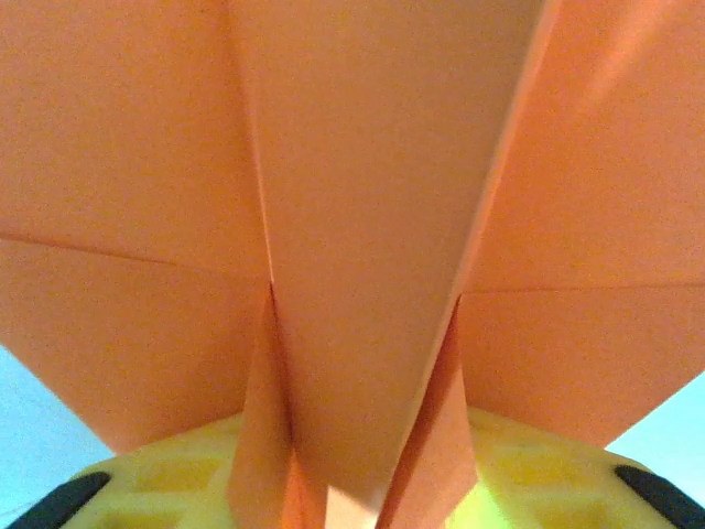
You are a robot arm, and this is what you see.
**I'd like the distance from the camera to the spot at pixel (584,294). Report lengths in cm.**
7.8 centimetres from the camera.

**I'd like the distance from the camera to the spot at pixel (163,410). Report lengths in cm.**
7.9 centimetres from the camera.

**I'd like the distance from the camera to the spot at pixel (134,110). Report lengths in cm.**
6.1 centimetres from the camera.

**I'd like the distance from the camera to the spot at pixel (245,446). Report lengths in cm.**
7.0 centimetres from the camera.

